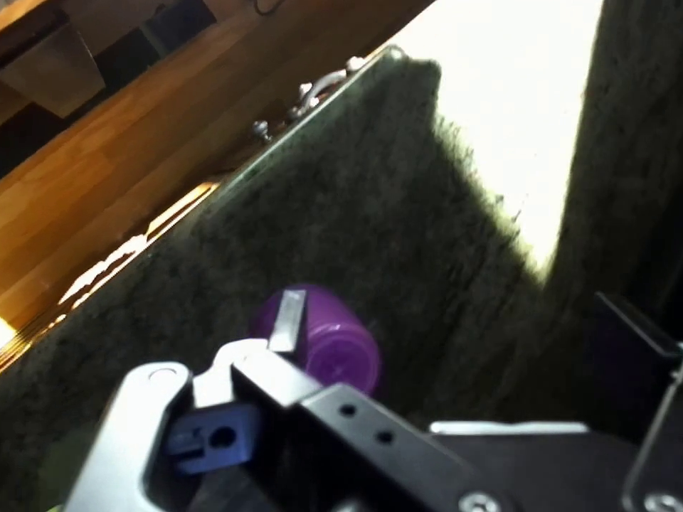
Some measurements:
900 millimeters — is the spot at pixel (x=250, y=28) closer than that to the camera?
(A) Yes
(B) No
B
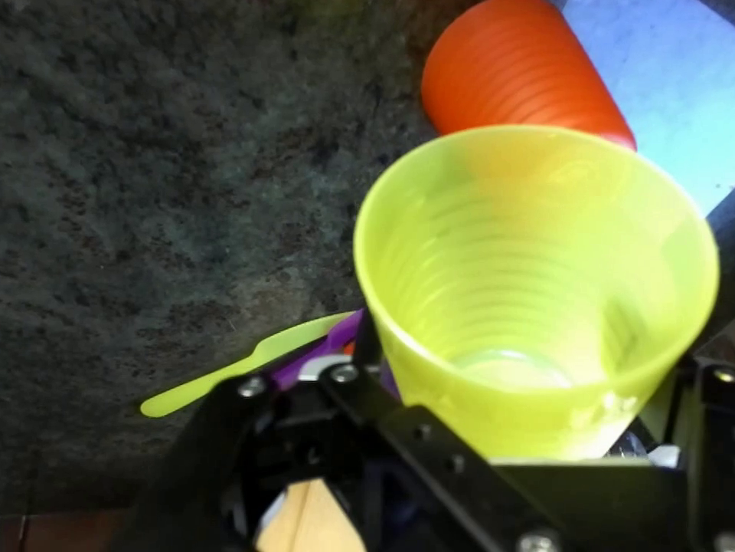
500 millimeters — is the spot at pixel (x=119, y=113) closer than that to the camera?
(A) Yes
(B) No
A
